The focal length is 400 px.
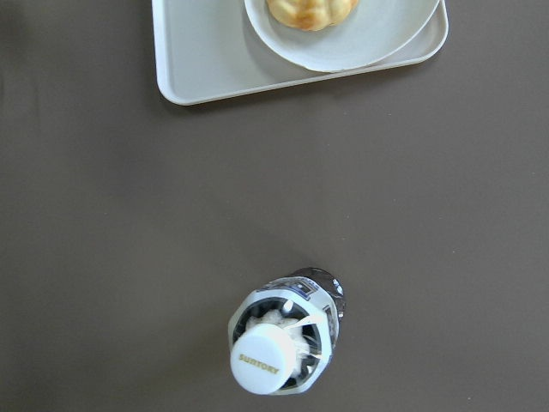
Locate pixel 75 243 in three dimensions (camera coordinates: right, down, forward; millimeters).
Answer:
(-231, 44, 457)

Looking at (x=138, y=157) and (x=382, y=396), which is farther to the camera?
(x=138, y=157)

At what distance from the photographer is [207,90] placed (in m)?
0.44

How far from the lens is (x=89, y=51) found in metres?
0.48

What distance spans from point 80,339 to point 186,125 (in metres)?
0.27

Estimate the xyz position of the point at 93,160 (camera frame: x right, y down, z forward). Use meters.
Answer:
(-0.212, -0.052, 0.463)

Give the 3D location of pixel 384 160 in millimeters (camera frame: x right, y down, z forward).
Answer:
(108, -44, 391)

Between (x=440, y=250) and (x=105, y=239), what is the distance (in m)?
0.35

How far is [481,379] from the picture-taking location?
35.4 centimetres

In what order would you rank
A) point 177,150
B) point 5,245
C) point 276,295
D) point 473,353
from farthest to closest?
point 5,245 → point 177,150 → point 473,353 → point 276,295

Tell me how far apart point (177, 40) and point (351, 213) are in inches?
10.89

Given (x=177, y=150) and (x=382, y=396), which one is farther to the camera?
(x=177, y=150)

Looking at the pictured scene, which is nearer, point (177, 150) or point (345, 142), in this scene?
point (345, 142)

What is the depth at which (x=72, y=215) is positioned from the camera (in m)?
0.46

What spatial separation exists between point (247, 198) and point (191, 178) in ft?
0.22

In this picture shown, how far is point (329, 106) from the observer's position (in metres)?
0.41

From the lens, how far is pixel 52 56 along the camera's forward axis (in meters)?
0.49

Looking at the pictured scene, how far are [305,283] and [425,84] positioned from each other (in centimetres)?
24.4

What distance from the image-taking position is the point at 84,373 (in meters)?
0.44

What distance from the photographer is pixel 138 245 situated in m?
0.44

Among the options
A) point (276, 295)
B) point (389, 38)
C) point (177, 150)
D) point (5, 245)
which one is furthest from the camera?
point (5, 245)

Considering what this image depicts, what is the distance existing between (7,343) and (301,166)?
0.40 metres

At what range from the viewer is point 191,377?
41.2 cm
